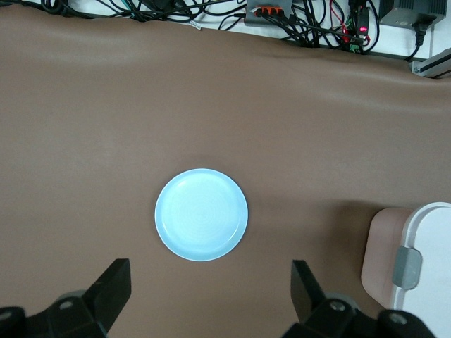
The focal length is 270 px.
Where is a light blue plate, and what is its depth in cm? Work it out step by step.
Location: (201, 209)
Opposite edges: (155, 215), (247, 215)
Apparent size = 247 - 155 = 92 px
Actual size ~ 18.5 cm
Depth = focal length * actual size / apparent size = 270 * 18.5 / 92 = 54.3 cm
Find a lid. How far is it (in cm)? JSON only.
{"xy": [421, 274], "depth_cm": 44.1}
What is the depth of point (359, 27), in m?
0.592
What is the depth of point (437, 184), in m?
0.616
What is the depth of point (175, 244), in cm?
55.2
